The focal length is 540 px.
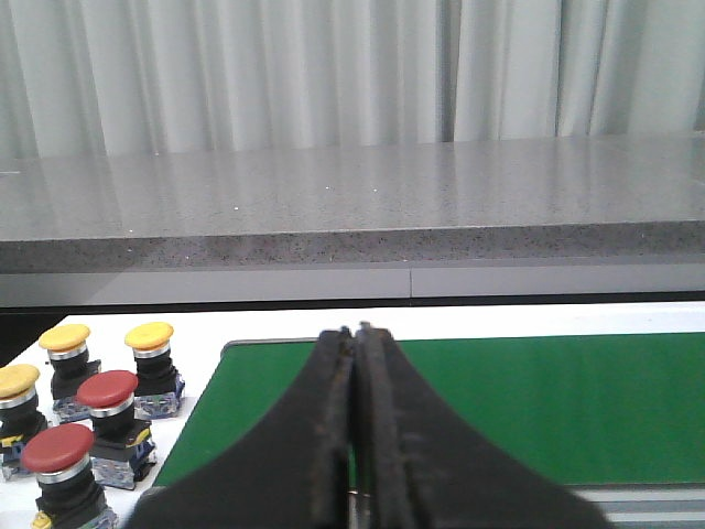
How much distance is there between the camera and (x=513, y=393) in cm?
34.8

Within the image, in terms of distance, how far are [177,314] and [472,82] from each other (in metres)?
0.840

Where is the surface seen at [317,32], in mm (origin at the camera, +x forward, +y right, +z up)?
(1165, -77, 445)

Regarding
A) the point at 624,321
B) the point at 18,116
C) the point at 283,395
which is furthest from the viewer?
the point at 18,116

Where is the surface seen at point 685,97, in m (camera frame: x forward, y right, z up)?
(1.172, 0.715, 0.307)

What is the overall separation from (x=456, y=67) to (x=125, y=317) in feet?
2.868

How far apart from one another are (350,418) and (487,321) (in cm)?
51.2

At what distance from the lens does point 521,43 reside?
3.778 feet

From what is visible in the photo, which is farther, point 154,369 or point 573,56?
point 573,56

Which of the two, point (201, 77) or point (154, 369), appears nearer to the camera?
point (154, 369)

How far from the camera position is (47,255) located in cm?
63.2

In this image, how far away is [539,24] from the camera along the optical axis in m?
1.130

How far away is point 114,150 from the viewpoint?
1.175 metres

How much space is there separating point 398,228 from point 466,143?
2.063 feet

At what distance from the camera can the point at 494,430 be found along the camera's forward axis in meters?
0.315

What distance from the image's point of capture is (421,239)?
0.596m

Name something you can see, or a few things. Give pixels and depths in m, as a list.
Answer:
- green belt [529, 401]: 0.339 m

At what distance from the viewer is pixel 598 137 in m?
1.165
